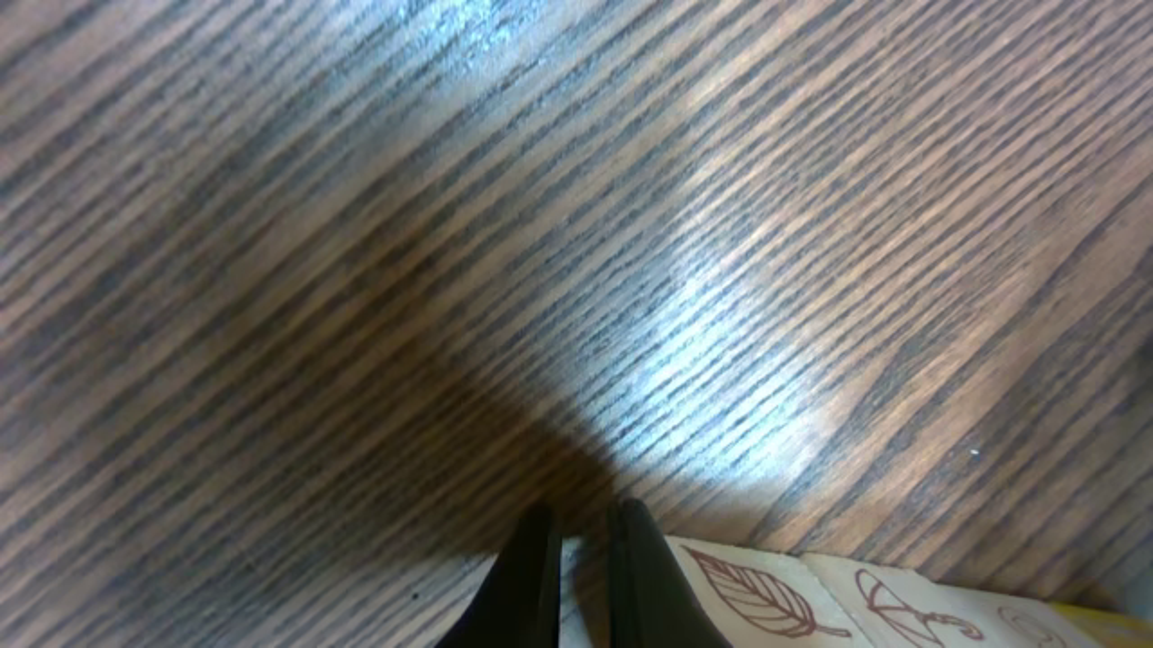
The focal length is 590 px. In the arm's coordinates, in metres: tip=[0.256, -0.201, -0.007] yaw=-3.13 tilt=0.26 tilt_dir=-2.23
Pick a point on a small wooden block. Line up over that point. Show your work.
Small wooden block: pixel (766, 602)
Where the gripper would land: (569, 519)
Offset right in the picture ≈ 0.030 m
Offset up in the picture ≈ -0.007 m
Picture right, in the arm's axes = (cos(yaw), sin(yaw)) = (cos(-3.13), sin(-3.13)) = (-1.000, -0.012)
Picture up, in the arm's axes = (-sin(yaw), cos(yaw)) = (0.012, -1.000)
Move = offset right × picture right + offset up × picture up = 0.030 × (-1.000, -0.012) + (-0.007) × (0.012, -1.000) = (-0.030, 0.007) m
New position = tip + move = (0.256, -0.201) + (-0.030, 0.007) = (0.226, -0.194) m
Length of the move = √((-0.030)² + 0.007²) = 0.031 m
Lined up to begin with (within 0.02 m)? 0.031 ≥ 0.02, so no
